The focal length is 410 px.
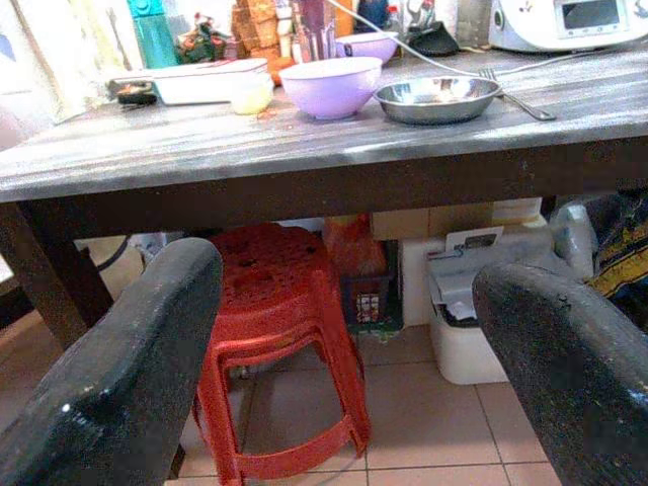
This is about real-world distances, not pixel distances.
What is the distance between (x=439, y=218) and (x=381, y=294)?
278 millimetres

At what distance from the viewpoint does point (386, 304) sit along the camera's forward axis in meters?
1.20

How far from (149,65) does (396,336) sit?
93.0 cm

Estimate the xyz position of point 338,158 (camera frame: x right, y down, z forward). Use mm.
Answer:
(13, -92, 455)

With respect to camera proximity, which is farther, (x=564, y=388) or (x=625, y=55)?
(x=625, y=55)

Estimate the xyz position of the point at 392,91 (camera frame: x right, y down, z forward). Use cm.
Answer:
(9.0, -20.7, 56.4)

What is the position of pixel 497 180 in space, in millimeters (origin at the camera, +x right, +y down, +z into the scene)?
(199, -71, 478)

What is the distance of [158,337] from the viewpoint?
0.07m

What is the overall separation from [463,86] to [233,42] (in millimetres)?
601

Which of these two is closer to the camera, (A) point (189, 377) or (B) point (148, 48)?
(A) point (189, 377)

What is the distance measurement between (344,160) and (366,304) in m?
0.78

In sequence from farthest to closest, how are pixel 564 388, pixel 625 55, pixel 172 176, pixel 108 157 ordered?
pixel 625 55 → pixel 108 157 → pixel 172 176 → pixel 564 388

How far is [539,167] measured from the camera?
0.47 m

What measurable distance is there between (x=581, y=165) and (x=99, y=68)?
108.7 centimetres

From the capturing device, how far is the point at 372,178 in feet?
1.54

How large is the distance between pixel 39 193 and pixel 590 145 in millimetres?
633

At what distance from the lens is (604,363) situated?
0.206 feet

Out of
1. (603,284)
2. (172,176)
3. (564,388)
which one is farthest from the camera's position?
(603,284)

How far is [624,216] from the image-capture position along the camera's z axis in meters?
0.98

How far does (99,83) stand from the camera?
104.5 cm

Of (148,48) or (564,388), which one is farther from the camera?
(148,48)

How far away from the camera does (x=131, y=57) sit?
1017mm

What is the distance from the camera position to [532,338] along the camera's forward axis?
8.1 cm
